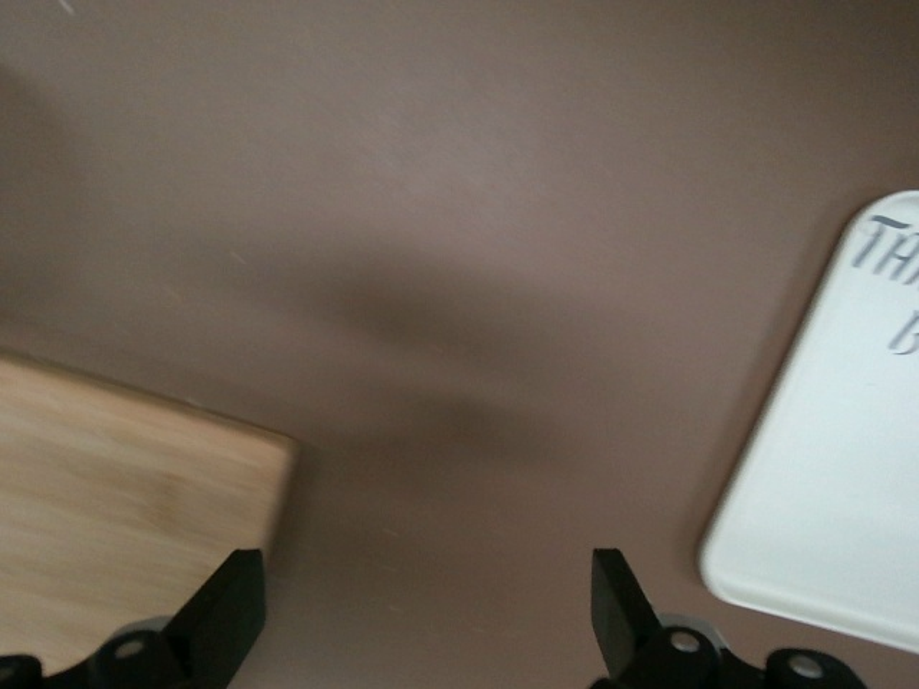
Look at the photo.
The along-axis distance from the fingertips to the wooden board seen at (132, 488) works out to 14 cm.
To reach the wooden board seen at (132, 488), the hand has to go left.
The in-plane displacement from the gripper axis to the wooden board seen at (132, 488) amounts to 17 cm left and 3 cm down.
